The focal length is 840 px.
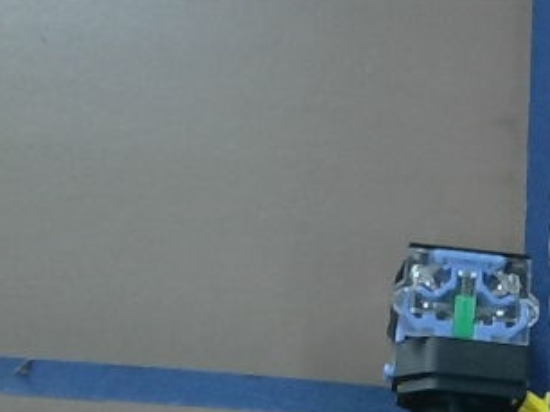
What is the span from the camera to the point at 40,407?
0.756 feet

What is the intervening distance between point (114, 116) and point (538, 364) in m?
0.15

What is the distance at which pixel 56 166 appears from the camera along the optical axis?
10.24 inches

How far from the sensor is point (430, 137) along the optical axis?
25.7cm

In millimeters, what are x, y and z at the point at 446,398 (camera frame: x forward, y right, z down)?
(198, 41, 47)

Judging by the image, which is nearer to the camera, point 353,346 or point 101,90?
point 353,346

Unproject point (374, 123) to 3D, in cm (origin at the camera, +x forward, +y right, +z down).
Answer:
(26.0, 3.1, -2.5)

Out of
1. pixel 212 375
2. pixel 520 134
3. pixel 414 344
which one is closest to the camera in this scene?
pixel 414 344

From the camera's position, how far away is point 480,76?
0.868 ft

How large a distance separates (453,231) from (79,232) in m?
0.11

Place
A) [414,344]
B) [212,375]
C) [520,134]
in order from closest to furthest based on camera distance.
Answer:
[414,344] < [212,375] < [520,134]

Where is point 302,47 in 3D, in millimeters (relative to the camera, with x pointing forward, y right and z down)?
(272, 9, -50)

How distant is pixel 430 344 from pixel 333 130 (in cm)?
8.4

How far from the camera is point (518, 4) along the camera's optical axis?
27.5cm

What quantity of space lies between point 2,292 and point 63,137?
50mm

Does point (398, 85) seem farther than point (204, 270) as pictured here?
Yes

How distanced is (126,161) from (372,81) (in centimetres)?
7.8

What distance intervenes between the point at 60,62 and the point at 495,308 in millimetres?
155

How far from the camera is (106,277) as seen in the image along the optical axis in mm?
245

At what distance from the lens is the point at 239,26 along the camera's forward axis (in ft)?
0.91

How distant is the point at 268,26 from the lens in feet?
0.91

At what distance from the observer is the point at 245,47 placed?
274 millimetres

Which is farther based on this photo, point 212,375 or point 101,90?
point 101,90
